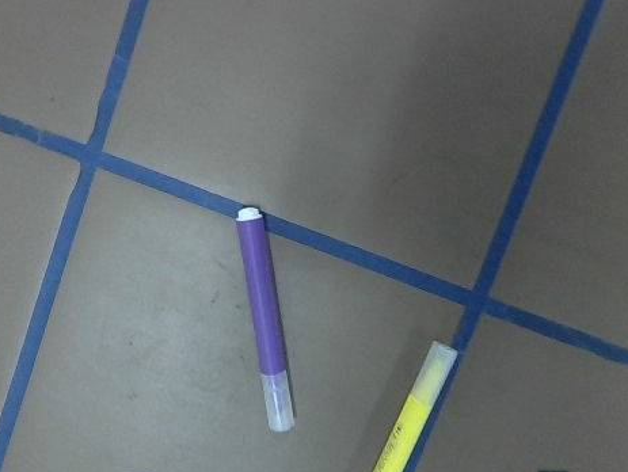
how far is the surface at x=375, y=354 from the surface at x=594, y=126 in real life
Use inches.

7.2 inches

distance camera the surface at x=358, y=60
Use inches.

14.3 inches

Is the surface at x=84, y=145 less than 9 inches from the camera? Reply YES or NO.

NO

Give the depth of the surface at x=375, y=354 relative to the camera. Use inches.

15.0 inches

